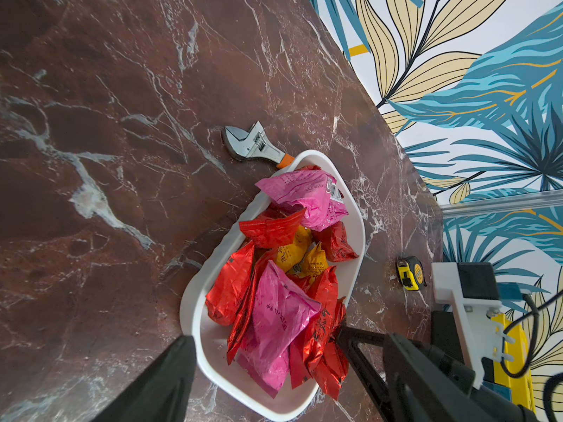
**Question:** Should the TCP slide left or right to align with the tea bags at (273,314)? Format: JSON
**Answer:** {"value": "left"}

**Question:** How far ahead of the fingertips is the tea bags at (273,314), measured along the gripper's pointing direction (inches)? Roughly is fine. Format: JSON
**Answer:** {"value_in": 3}

